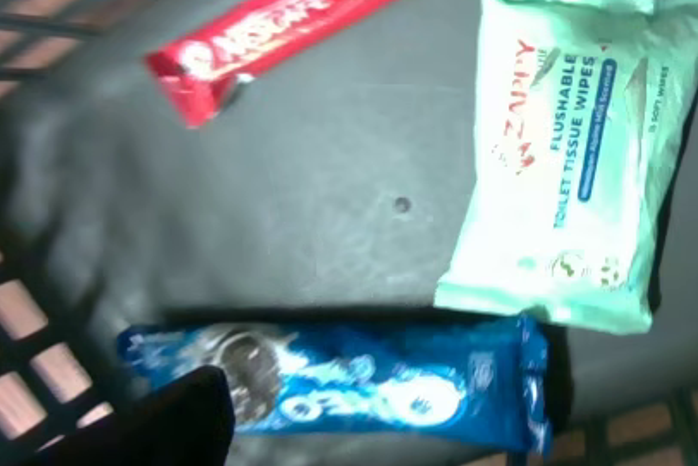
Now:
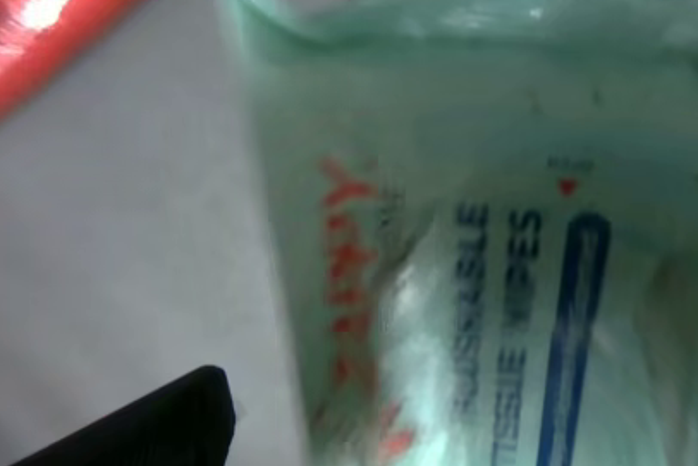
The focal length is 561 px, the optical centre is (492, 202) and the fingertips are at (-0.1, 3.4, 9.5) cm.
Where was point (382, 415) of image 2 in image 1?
[522, 148]
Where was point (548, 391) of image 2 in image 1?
[589, 135]
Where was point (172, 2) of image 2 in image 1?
out of view
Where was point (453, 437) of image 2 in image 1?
[549, 159]
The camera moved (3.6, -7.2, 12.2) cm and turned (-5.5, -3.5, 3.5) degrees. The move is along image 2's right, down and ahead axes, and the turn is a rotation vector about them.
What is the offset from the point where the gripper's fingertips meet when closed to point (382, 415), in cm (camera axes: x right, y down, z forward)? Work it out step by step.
In image 1: (522, 148)
Lens distortion: small
With the camera's turn undone = (522, 148) rotated by (5.5, 3.5, -3.5) degrees = (552, 90)
Parallax in y = 90 - 415 = -325 px
Pixels from centre = 90 - 202 = -112 px
Depth = (focal length * move down - pixels from centre * move ahead) / parallax = (561 * (-7.2) - (-112) * 12.2) / (-325) = (-4039.2 - (-1366.4)) / (-325) = -2672.8 / (-325) = 8.2 cm
Right of the camera = (x - centre x) * depth / focal length = (382 - 492) * 8.2 / 561 = -1.6 cm
Down from the camera = (y - centre y) * depth / focal length = (415 - 202) * 8.2 / 561 = 3.1 cm
Offset = (right, down, depth) - fingertips = (-1.6, 3.1, 8.2) - (-0.1, 3.4, 9.5) = (-1.5, -0.3, -1.3) cm
If I closed now, would that point be between the fingertips? yes
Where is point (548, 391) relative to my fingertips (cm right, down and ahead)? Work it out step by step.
In image 1: (589, 135)
Lens distortion: small
With the camera's turn undone = (589, 135) rotated by (5.5, 3.5, -3.5) degrees = (621, 71)
Parallax in y = 71 - 391 = -320 px
Pixels from centre = 71 - 202 = -131 px
Depth = (focal length * move down - pixels from centre * move ahead) / parallax = (561 * (-7.2) - (-131) * 12.2) / (-320) = (-4039.2 - (-1598.2)) / (-320) = -2441 / (-320) = 7.6 cm
Right of the camera = (x - centre x) * depth / focal length = (548 - 492) * 7.6 / 561 = 0.8 cm
Down from the camera = (y - centre y) * depth / focal length = (391 - 202) * 7.6 / 561 = 2.6 cm
Offset = (right, down, depth) - fingertips = (0.8, 2.6, 7.6) - (-0.1, 3.4, 9.5) = (0.9, -0.8, -1.9) cm
If I closed now, would that point be between the fingertips? maybe
